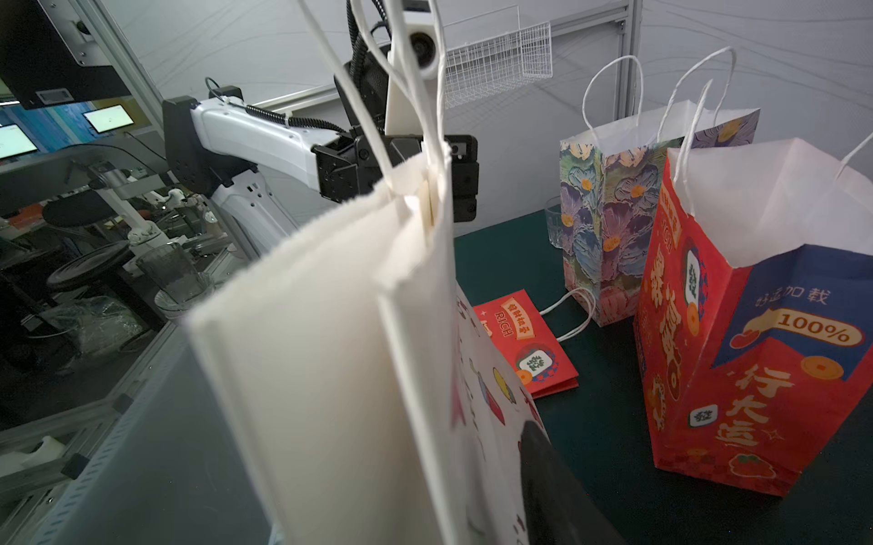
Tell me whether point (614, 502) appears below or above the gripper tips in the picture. below
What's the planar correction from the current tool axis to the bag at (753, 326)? right 22.3 centimetres, down 5.0 centimetres
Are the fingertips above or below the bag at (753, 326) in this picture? below
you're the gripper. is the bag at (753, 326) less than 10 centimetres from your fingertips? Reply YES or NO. NO
